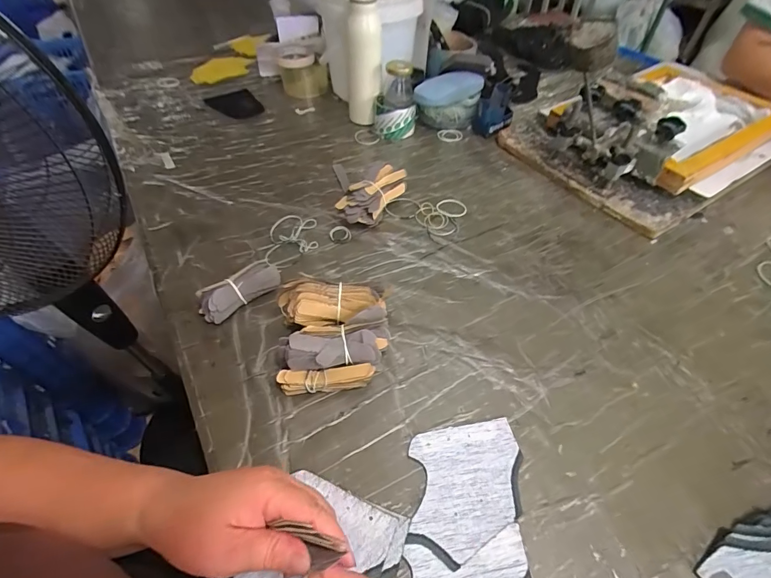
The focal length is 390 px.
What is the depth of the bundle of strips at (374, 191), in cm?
60.7
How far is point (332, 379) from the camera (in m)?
0.404
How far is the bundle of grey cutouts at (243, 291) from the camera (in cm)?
48.2
